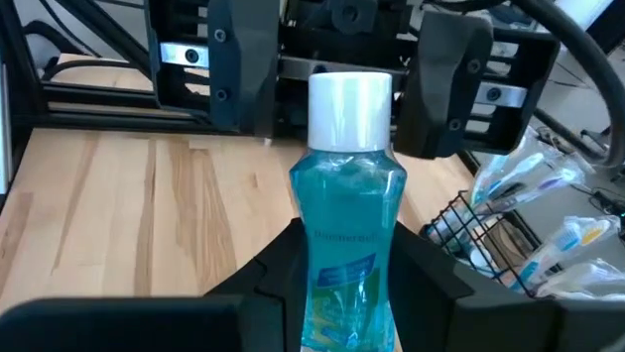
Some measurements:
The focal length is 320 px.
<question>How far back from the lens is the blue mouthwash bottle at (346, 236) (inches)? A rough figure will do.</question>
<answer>4 in</answer>
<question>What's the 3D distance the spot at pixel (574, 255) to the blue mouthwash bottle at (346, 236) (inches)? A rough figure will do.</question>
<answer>13 in</answer>
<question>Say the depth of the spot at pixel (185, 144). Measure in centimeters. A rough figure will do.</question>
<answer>48 cm</answer>
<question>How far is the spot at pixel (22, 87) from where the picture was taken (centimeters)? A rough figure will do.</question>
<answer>37 cm</answer>
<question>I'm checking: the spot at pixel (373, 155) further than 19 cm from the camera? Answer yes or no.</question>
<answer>no</answer>
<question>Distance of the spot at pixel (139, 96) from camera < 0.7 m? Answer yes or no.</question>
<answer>yes</answer>
